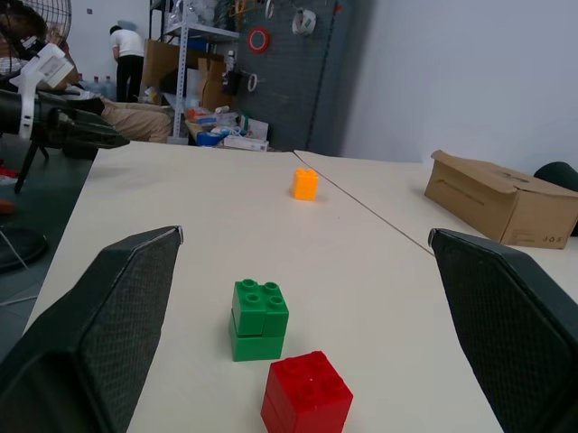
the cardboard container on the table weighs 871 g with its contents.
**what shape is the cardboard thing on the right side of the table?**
a rectangular box

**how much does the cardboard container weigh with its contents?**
it weighs 871 g with its contents.

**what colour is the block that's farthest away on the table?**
the farthest block is orange.

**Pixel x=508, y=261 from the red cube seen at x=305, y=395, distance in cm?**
Somewhere around 12.3 centimetres.

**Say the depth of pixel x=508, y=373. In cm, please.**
Looks like 6.7 centimetres.

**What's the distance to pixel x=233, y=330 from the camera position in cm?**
About 23.1 centimetres from the camera.

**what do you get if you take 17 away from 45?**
28

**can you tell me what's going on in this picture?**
a gripper's two dark fingers reach over a pale table with red, green and orange blocks and a cardboard box, with a cluttered workshop area behind.

